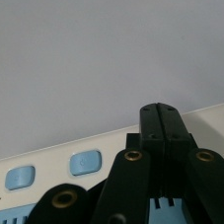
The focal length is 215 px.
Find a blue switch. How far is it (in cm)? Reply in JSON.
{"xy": [85, 163], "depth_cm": 11.6}
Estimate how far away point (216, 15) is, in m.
0.175
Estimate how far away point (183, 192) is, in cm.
7.5
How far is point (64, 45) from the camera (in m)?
0.213
